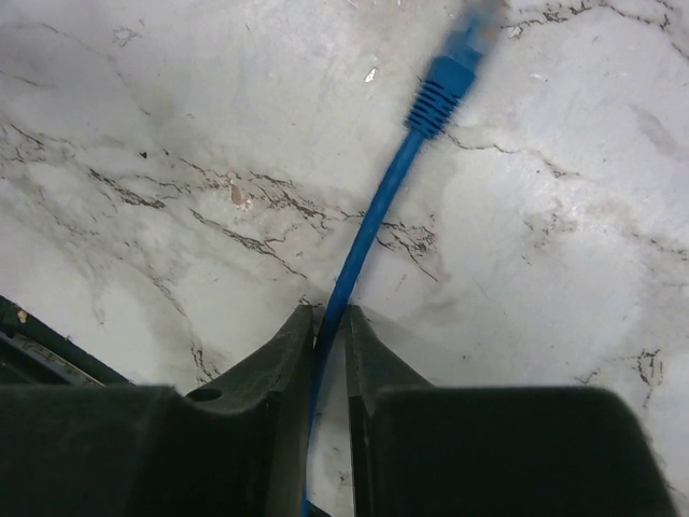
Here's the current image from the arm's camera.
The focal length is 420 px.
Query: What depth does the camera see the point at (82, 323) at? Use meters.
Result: 0.166 meters
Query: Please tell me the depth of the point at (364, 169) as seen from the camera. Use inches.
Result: 5.5 inches
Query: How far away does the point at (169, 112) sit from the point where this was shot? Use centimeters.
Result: 14.4 centimeters
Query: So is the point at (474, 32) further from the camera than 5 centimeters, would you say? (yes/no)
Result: Yes
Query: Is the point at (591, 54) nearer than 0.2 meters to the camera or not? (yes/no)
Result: Yes
